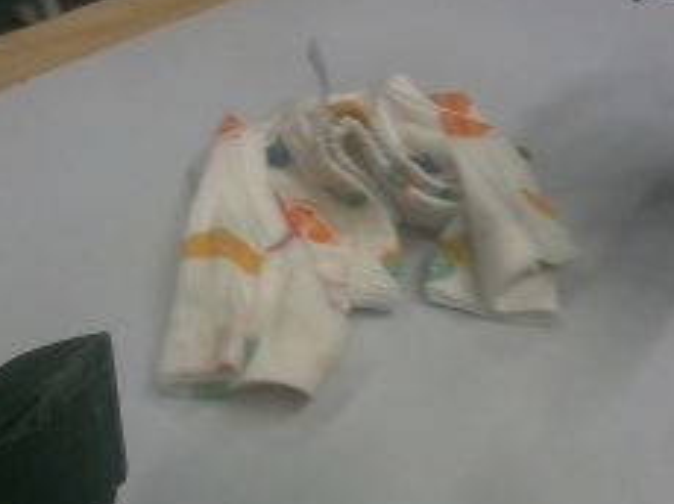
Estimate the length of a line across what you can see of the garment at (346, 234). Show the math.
True span ~ 14.8 cm
Edges: (180, 276), (536, 187)
Span in pixels = sqrt((536 - 180)**2 + (276 - 187)**2) = 367 px
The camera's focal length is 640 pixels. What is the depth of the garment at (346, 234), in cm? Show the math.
Distance = focal length * true span / span in pixels = 640 * 14.8 / 367 = 25.8 cm
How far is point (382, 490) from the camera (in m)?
0.20
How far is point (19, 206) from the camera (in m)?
0.28
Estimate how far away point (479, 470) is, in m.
0.21
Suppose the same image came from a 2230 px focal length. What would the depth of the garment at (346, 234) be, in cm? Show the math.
Distance = focal length * true span / span in pixels = 2230 * 14.8 / 367 = 89.9 cm
